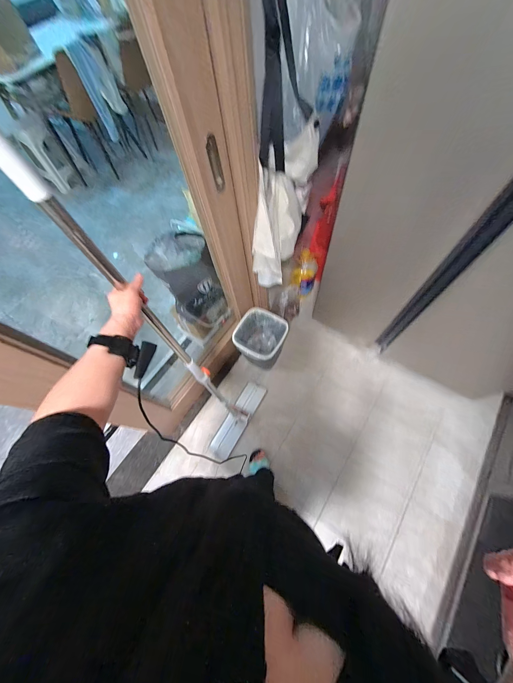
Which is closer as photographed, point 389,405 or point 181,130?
point 181,130

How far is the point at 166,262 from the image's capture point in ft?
3.140

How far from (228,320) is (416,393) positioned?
106.0 centimetres

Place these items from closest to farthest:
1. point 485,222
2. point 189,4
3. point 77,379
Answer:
1. point 77,379
2. point 189,4
3. point 485,222

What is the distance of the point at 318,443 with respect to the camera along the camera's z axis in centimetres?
123.5

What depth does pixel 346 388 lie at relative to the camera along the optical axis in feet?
4.340

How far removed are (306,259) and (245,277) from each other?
17.05 inches

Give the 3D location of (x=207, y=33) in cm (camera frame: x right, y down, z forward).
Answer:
(-9.7, -61.3, 48.2)

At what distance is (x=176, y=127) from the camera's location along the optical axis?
0.557 metres

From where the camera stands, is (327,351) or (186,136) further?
(327,351)

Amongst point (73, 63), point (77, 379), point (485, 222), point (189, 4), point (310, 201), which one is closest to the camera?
point (77, 379)

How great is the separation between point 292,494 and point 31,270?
222.9 cm

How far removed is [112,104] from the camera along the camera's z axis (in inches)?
76.27

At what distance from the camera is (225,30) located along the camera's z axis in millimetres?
488

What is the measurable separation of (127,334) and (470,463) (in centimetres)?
154.3

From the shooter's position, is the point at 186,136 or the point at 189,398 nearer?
the point at 186,136

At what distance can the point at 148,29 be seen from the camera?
0.420 metres

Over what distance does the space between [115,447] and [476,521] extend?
1.639 meters

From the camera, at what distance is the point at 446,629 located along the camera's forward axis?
0.870 m

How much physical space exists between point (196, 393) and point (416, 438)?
1134 millimetres

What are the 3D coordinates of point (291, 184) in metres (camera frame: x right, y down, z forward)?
(0.110, -0.492, 0.762)

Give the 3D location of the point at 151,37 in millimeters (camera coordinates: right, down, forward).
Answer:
(-186, -539, 429)

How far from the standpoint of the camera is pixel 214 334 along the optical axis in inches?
51.34
